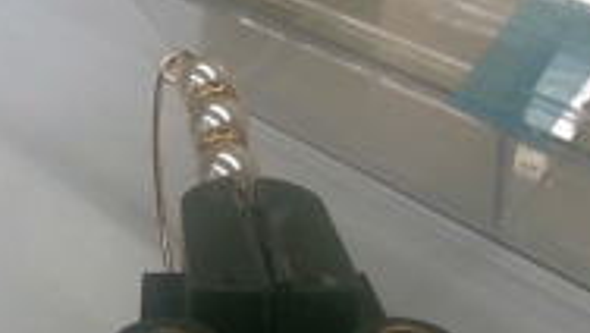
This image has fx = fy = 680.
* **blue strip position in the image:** <522, 51>
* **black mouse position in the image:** black mouse not found
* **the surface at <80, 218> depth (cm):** 22.8
